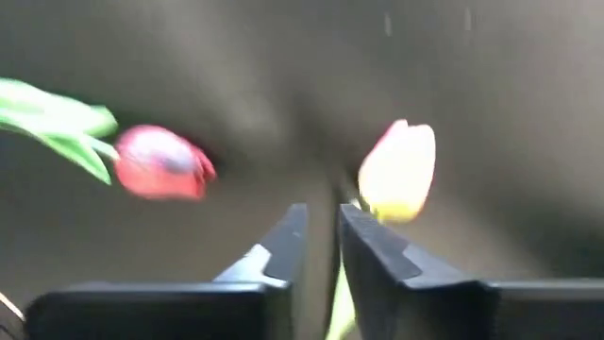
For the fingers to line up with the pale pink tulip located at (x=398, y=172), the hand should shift 3.7 cm to the right.
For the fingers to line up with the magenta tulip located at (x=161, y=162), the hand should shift 7.5 cm to the left.
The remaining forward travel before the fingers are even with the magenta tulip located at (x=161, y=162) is 3.9 cm.
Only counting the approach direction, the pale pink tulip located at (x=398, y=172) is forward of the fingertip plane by 4.4 cm.
